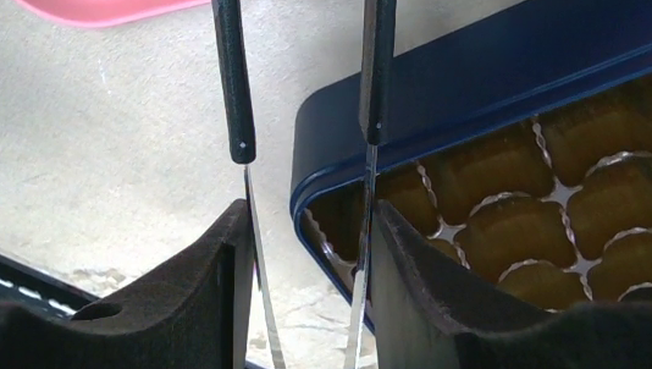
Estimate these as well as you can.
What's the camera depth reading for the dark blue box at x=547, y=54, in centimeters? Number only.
16.7

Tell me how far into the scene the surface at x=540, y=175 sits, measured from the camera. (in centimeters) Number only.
19.1

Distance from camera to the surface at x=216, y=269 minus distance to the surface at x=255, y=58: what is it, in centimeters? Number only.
-11.8

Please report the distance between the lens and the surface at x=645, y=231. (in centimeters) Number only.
21.1

